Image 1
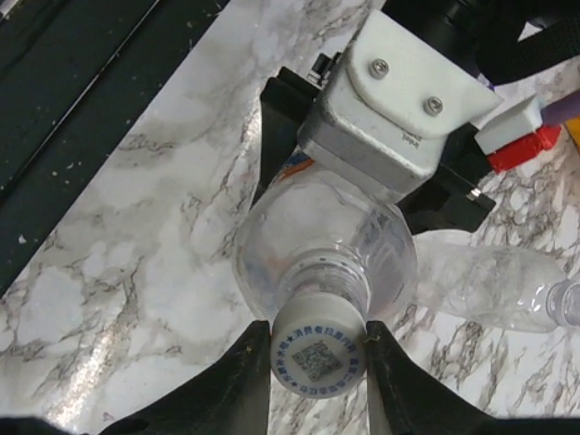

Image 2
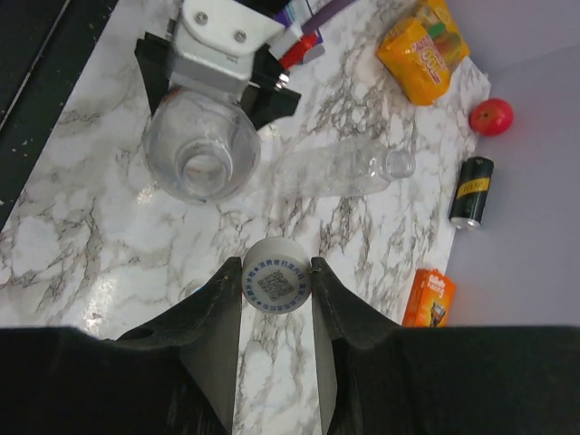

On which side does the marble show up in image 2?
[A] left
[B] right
A

